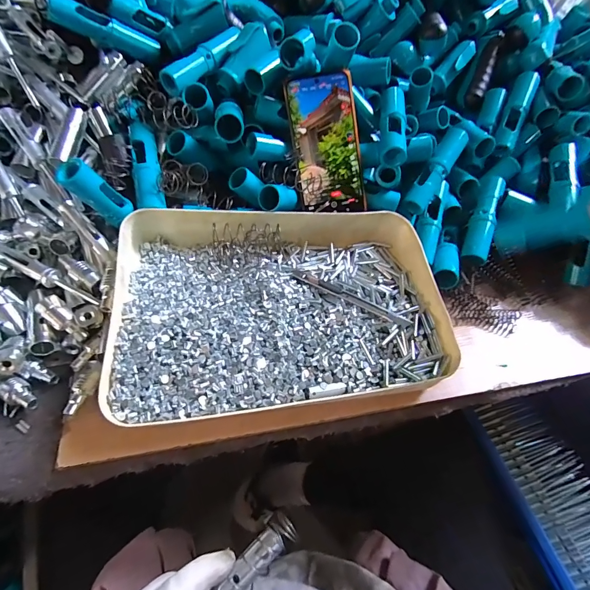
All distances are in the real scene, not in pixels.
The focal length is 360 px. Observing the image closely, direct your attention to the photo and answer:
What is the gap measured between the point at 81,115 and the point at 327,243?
320 mm

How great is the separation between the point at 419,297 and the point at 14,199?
46.1cm

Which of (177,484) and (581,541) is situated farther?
(177,484)

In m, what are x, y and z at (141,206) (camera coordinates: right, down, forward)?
(-0.162, -0.093, 0.377)

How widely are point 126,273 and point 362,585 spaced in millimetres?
441

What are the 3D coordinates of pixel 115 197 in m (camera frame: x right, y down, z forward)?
(-0.185, -0.101, 0.368)

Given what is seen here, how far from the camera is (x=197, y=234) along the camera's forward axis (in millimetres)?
406

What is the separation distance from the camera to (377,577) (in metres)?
0.414

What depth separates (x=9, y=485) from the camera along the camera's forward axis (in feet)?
0.969

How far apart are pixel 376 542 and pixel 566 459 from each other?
353 mm

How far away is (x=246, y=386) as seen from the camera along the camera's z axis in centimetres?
31.1

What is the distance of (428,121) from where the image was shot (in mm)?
506

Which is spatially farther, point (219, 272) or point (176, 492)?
point (176, 492)

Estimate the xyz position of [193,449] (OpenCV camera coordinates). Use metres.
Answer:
(-0.092, 0.141, 0.325)

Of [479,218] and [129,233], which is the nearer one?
[129,233]

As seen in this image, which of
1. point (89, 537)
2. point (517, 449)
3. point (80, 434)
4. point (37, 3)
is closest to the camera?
point (80, 434)

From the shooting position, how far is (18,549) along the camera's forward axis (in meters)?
0.463

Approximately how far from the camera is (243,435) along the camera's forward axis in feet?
1.091

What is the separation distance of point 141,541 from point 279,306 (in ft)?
1.088

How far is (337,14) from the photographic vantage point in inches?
18.50

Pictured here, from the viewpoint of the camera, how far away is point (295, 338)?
349 millimetres

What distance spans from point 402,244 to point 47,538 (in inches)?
23.39

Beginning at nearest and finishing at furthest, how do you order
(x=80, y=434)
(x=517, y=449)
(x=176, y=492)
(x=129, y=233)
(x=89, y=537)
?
1. (x=80, y=434)
2. (x=129, y=233)
3. (x=89, y=537)
4. (x=517, y=449)
5. (x=176, y=492)
